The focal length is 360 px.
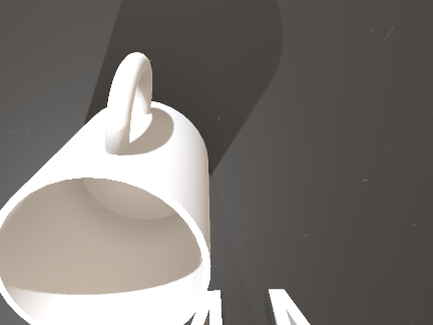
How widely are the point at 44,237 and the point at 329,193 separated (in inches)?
7.37

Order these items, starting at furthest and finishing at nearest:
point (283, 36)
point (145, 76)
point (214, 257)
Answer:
point (214, 257)
point (283, 36)
point (145, 76)

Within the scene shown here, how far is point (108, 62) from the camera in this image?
0.221 metres

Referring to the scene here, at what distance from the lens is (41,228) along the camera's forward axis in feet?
0.613

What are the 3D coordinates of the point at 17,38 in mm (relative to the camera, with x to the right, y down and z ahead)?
(-120, -75, 214)

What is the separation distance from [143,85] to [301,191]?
0.136 meters

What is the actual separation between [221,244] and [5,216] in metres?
0.169

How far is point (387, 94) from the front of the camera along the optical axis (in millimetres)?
234

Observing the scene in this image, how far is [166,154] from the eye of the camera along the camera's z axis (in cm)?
16.7

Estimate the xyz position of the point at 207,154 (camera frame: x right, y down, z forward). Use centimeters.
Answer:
(-0.6, -0.5, 24.8)

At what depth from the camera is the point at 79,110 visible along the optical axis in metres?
0.232

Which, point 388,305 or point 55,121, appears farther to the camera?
point 388,305

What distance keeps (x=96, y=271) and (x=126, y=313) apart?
0.034 m

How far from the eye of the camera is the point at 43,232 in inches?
7.42

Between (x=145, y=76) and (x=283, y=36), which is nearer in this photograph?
(x=145, y=76)

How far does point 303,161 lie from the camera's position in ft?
0.826

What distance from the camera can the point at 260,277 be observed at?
0.956ft
